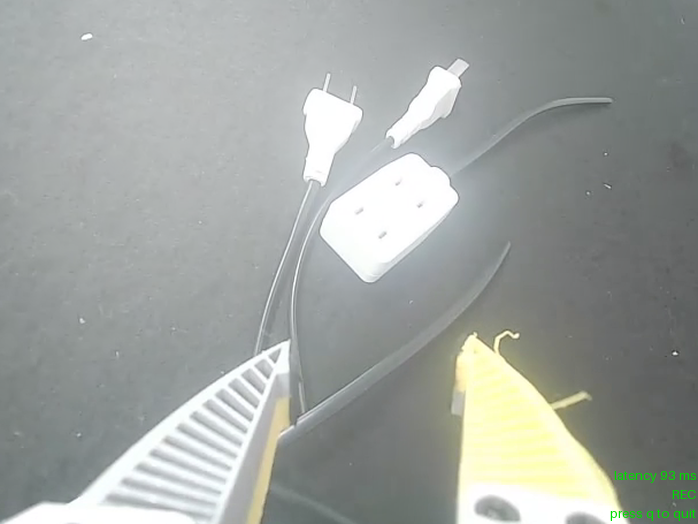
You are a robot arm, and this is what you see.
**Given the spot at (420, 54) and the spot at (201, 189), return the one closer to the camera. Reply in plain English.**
Looking at the spot at (420, 54) and the spot at (201, 189), what sits nearer the lens is the spot at (201, 189).

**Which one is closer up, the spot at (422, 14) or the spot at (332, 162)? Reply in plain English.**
In the depth comparison of the spot at (422, 14) and the spot at (332, 162), the closer one is the spot at (332, 162).

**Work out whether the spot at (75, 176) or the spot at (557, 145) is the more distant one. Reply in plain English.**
When the spot at (75, 176) and the spot at (557, 145) are compared by camera distance, the farther is the spot at (557, 145).

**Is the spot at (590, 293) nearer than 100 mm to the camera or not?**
Nope

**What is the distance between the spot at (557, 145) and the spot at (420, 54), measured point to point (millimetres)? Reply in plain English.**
distance from the spot at (557, 145) to the spot at (420, 54) is roughly 79 mm

